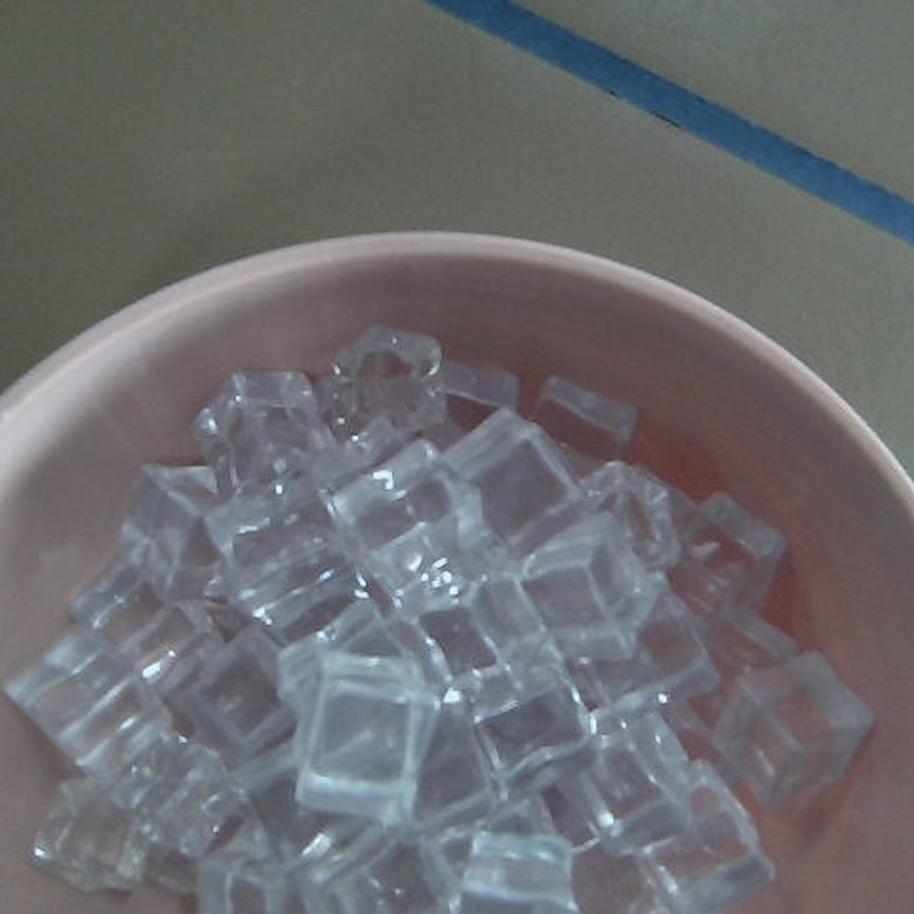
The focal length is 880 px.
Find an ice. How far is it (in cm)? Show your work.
Position in the image: (80, 694)
Endpoints: (46, 652), (134, 755)
Apparent span = √((134 - 46)² + (755 - 652)²) = 135 px
Physical span ≈ 2.9 cm
Depth = focal length · physical span / apparent span = 880 · 2.9 / 135 = 18.9 cm
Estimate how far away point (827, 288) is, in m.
0.247
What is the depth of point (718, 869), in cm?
18.9
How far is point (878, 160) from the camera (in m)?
0.246
